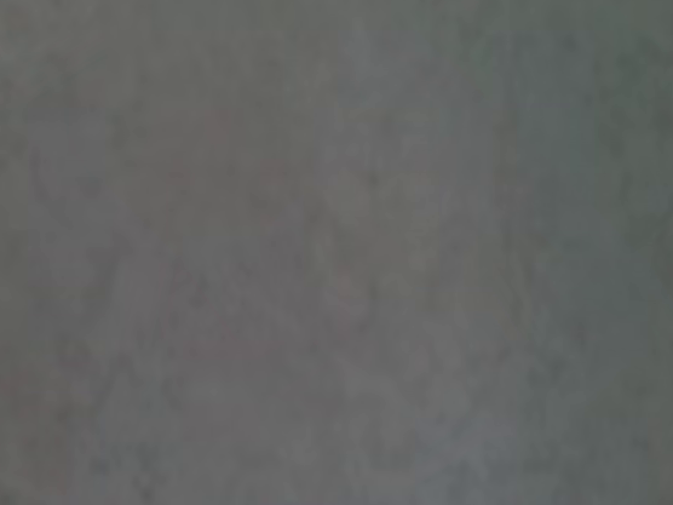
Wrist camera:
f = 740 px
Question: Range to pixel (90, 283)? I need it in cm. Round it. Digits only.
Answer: 49

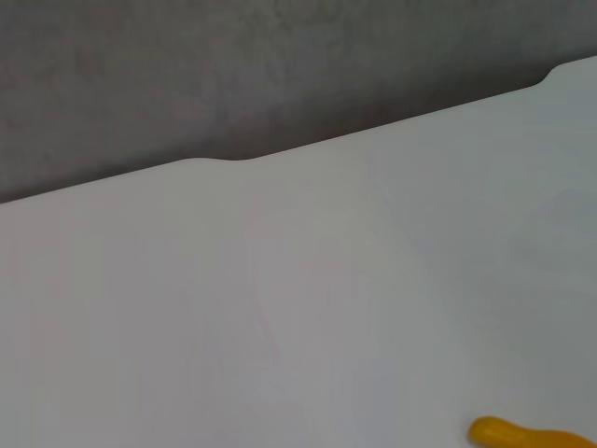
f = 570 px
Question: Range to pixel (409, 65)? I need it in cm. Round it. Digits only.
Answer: 52

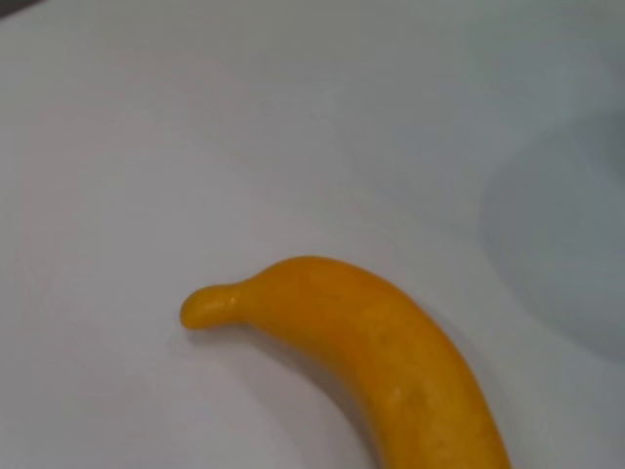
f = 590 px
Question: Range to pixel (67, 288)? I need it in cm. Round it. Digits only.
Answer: 26

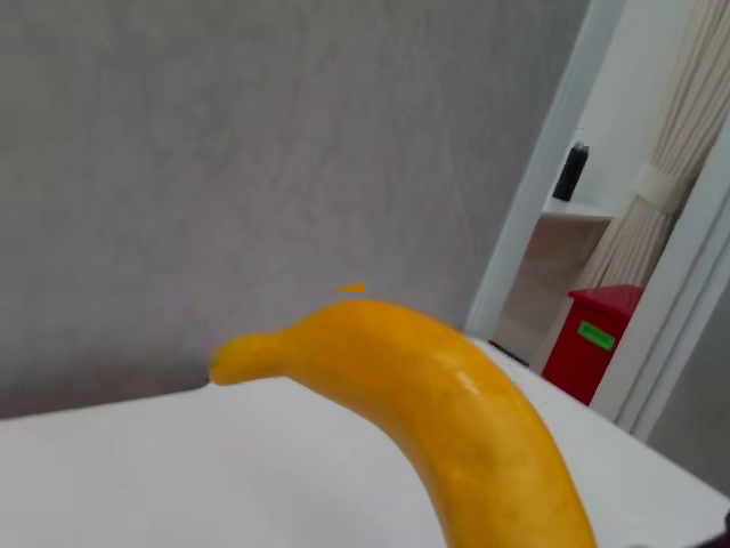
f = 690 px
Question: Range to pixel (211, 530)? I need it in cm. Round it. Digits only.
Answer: 42

